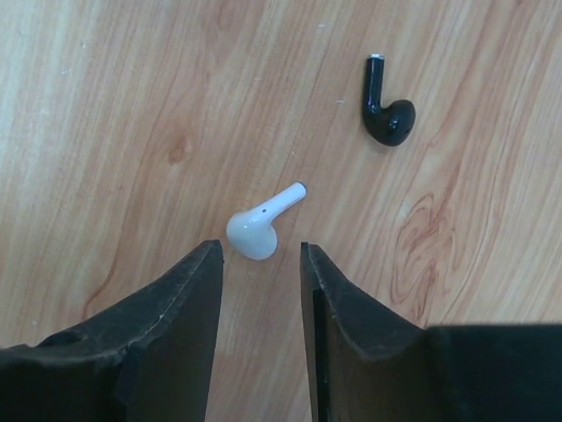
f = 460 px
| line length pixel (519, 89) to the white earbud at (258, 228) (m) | 0.12 |
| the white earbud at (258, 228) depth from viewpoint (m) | 0.15 |
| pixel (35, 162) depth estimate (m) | 0.14 |
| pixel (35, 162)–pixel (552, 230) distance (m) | 0.21 |
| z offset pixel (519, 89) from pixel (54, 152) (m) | 0.04 |
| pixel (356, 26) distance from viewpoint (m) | 0.16 |
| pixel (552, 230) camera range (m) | 0.21 |
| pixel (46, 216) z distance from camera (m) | 0.14 |
